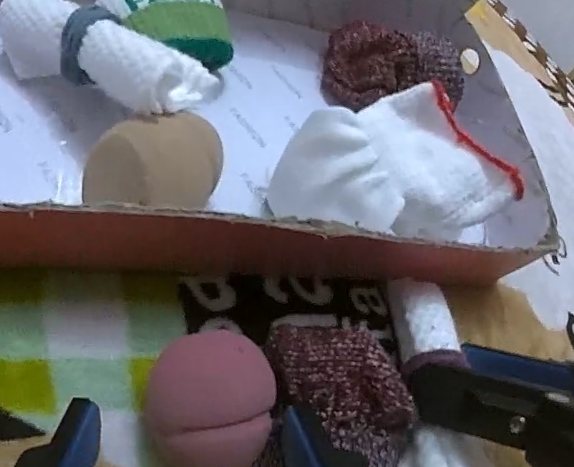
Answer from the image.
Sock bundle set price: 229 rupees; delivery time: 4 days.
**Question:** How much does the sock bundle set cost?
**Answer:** The sock bundle set costs 229 rupees.

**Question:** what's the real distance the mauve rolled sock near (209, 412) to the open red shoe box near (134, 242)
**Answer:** Somewhere around 2.0 inches.

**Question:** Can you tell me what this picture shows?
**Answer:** A gripper is reaching toward a pink rolled bundle on a patterned cloth, next to an open cardboard box holding several rolled or folded socks.

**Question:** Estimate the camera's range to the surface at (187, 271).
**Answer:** Maybe 5.9 inches.

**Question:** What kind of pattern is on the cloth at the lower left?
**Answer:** It has a checked pattern in green, yellow-green and white.

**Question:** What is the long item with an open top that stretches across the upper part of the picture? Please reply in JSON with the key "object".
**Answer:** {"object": "cardboard box"}

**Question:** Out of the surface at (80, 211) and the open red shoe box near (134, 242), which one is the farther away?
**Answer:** The farther one is the open red shoe box near (134, 242).

